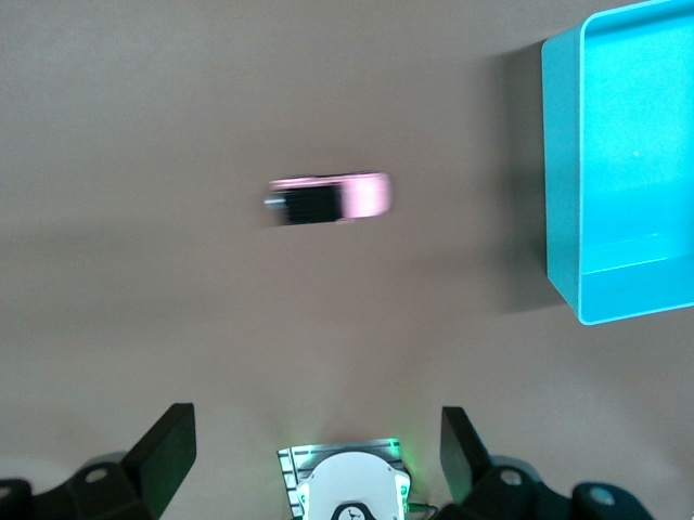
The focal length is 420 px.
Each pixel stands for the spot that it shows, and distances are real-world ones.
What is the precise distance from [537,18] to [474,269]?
0.962 ft

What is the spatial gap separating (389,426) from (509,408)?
18.7 cm

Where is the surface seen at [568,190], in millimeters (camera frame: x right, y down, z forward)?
(236, -77, 449)

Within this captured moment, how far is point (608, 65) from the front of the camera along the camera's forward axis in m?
0.46

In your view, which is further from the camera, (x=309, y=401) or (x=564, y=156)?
(x=309, y=401)

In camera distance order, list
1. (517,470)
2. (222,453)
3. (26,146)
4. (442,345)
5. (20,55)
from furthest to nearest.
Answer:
(222,453) → (442,345) → (26,146) → (20,55) → (517,470)

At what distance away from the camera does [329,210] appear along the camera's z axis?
0.51 m

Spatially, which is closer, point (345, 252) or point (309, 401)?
point (345, 252)

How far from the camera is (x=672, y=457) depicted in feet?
2.29

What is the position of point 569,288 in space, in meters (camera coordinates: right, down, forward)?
(0.259, 0.032, 0.492)

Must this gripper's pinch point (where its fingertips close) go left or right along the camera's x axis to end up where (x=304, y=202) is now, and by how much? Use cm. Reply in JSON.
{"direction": "left", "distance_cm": 4.4}

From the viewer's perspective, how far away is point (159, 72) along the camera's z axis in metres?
0.45

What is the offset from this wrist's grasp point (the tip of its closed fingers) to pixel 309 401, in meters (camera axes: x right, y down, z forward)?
(-0.049, 0.150, 0.465)

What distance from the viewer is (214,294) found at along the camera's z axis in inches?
21.80

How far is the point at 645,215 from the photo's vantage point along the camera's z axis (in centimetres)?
52.9

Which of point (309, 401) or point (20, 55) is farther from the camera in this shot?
point (309, 401)

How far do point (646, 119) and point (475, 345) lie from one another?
0.35 m

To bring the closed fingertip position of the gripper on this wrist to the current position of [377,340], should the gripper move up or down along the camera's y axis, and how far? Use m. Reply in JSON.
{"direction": "down", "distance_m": 0.051}

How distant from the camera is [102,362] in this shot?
0.59 m

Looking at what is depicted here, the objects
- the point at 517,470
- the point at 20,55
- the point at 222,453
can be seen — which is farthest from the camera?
the point at 222,453

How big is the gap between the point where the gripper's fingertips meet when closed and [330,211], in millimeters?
371

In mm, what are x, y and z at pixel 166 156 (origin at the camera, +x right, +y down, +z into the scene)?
(-213, -122, 484)

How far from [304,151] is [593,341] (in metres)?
0.49

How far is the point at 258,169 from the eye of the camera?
494 mm

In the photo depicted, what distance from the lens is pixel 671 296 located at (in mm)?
489

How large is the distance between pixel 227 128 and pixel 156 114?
0.258ft

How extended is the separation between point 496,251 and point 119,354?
1.754 ft
